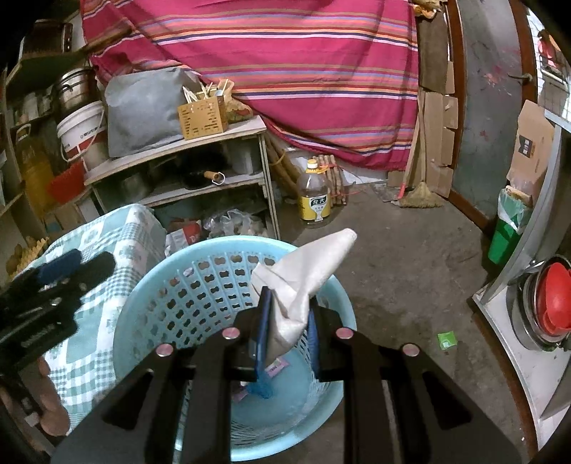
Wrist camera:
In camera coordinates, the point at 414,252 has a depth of 92 centimetres.
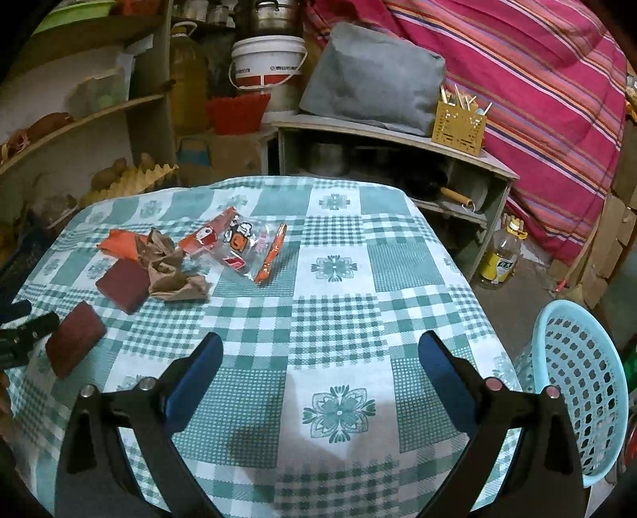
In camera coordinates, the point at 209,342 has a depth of 9 centimetres.
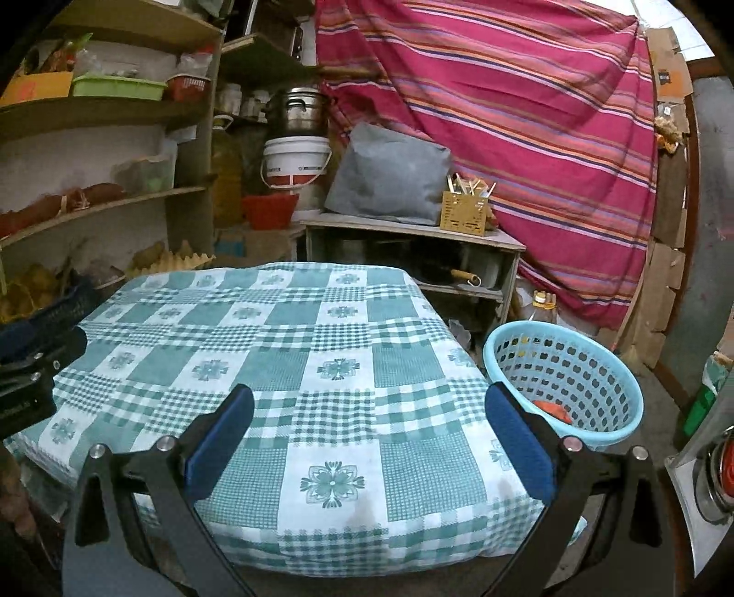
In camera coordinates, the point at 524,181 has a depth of 103 centimetres.
